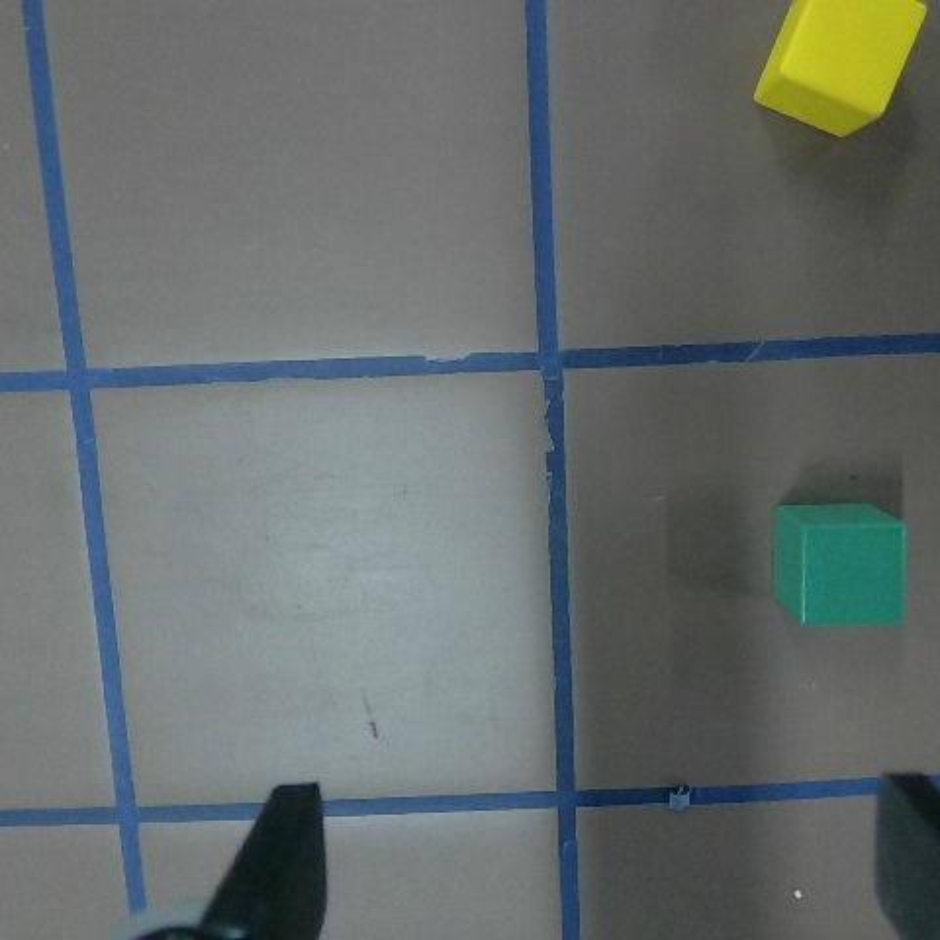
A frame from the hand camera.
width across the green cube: 2.5 in
